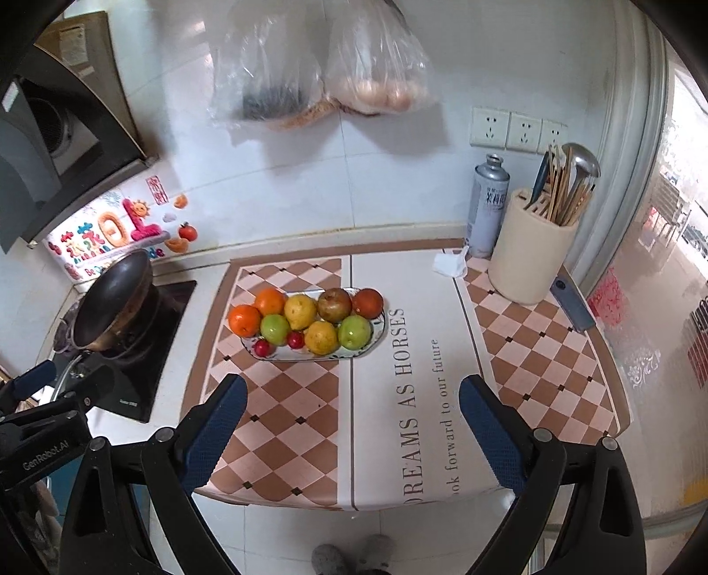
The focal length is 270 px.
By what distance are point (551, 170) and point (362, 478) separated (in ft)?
1.946

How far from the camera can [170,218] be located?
1.919ft

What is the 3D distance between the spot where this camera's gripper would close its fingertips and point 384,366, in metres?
0.344

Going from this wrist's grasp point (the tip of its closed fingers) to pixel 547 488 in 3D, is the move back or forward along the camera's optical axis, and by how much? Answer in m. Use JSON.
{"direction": "back", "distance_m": 0.084}

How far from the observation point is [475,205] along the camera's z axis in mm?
520

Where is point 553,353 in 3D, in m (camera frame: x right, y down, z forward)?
(0.393, 0.104, 0.420)

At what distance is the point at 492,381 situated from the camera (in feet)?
1.349

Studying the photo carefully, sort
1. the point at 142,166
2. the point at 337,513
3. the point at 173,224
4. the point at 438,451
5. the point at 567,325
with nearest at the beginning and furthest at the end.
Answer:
the point at 438,451
the point at 142,166
the point at 567,325
the point at 173,224
the point at 337,513

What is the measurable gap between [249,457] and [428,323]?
0.400 metres

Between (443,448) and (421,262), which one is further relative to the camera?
(421,262)

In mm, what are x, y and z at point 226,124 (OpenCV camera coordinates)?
(-193, -272, 324)

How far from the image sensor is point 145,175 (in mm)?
476

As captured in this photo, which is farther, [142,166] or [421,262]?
[421,262]

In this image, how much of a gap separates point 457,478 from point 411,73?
612 millimetres

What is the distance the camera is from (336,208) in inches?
23.86

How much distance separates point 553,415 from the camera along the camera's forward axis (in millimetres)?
345

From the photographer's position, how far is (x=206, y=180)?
0.520 m

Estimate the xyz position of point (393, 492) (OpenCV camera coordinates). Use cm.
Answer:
(6.0, 27.6, 32.0)

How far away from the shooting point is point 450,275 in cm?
57.4

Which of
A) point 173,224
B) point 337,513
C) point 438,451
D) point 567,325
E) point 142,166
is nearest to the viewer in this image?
point 438,451

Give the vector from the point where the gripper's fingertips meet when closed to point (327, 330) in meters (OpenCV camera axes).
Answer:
(-0.042, 0.012, 0.320)

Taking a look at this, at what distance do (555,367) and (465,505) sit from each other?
2.745ft

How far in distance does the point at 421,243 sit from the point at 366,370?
0.364 meters

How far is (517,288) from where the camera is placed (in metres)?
0.482

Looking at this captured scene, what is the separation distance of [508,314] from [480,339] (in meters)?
0.096

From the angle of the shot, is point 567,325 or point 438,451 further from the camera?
point 567,325

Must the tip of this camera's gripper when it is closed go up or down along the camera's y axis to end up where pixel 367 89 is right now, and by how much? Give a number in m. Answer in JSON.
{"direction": "up", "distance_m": 0.350}
